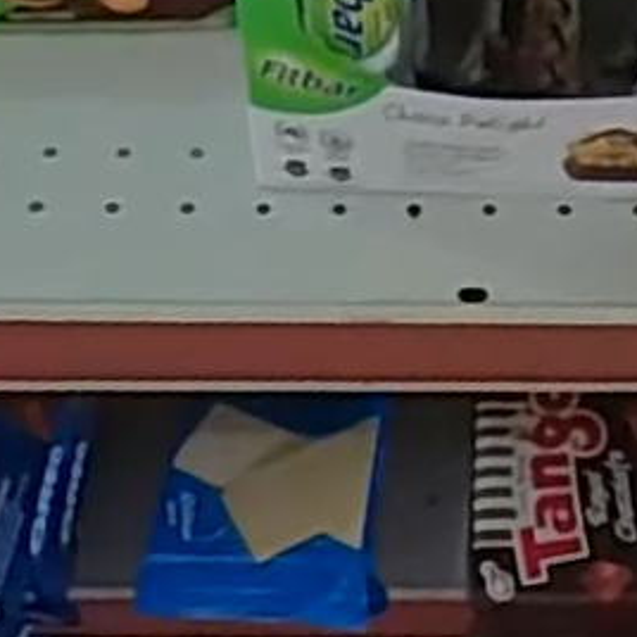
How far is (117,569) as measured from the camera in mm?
628

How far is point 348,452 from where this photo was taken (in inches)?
23.92

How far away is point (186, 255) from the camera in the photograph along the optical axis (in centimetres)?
48.6

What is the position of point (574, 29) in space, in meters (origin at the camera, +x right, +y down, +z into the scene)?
(0.085, -0.096, 0.478)

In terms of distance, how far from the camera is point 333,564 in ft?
1.931

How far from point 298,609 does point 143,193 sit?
187mm

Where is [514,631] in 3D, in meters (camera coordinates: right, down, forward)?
(0.077, 0.122, 0.576)

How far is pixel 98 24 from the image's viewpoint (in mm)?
540

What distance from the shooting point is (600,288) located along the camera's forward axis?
46.3cm

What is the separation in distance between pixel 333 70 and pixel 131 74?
0.118m

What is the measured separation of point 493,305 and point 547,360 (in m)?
0.028

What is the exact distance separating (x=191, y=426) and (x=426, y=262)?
0.181 m

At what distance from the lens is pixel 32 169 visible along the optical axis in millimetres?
509

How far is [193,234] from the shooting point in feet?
1.604

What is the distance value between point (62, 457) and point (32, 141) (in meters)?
0.140

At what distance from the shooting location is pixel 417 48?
498 millimetres

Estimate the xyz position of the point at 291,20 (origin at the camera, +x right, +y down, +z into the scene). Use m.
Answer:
(-0.008, -0.087, 0.426)
